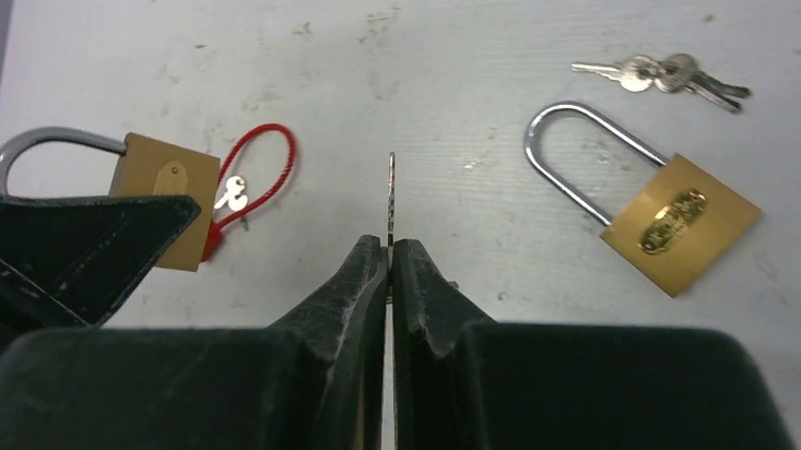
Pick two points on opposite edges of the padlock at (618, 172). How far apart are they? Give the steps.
Physical size ≈ 11.5 cm
Edge pixels: (543, 109), (719, 256)
Size in the image = √((719 - 543)² + (256 - 109)²) = 229 px
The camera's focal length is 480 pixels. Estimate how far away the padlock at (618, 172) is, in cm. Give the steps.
Depth = focal length × physical size / size in the image = 480 × 11.5 / 229 = 24.1 cm
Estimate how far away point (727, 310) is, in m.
0.227
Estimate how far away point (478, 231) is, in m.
0.291
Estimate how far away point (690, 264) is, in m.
0.223
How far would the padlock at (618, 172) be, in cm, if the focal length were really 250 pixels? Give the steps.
Depth = focal length × physical size / size in the image = 250 × 11.5 / 229 = 12.6 cm
